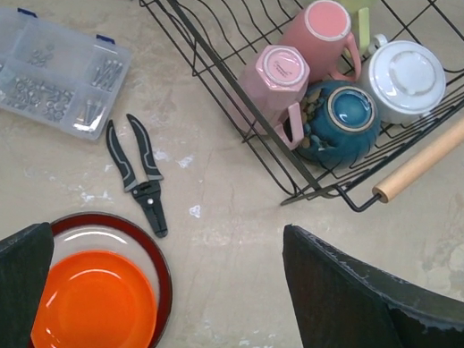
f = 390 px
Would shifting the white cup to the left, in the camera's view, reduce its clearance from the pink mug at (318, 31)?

Yes.

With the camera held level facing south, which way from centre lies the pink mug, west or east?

West.

